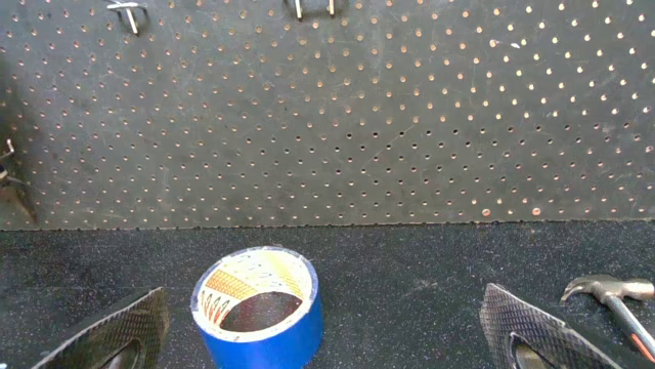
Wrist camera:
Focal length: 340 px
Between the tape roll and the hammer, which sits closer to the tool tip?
The tape roll
